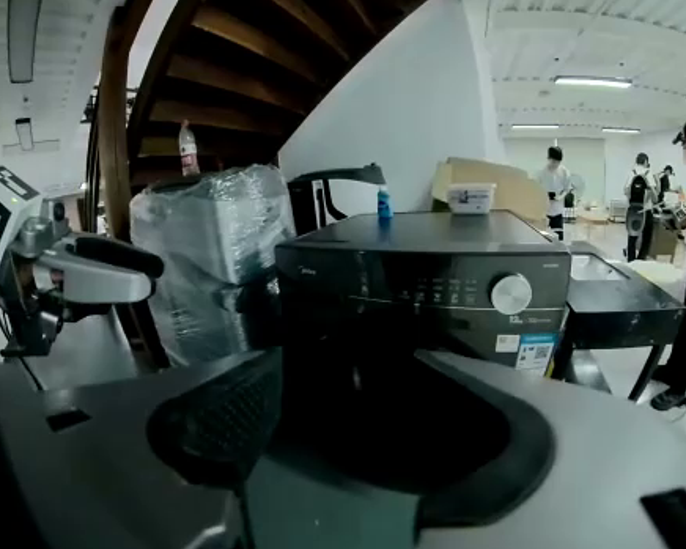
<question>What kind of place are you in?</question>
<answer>You are in a large indoor workspace with white walls, ceiling lights and a wooden staircase.</answer>
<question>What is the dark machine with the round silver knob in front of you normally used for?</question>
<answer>Washing clothes</answer>
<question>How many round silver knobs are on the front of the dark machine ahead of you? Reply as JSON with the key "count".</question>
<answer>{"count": 1}</answer>
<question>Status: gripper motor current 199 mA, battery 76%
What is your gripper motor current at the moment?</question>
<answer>199 mA</answer>
<question>Depth order question: does the point at column 221, row 114 come after the spot located at column 205, row 241 going away from the camera? (Y/N)</question>
<answer>Y</answer>
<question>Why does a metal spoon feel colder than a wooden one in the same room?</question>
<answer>Metal conducts heat away from your hand faster than wood does.</answer>
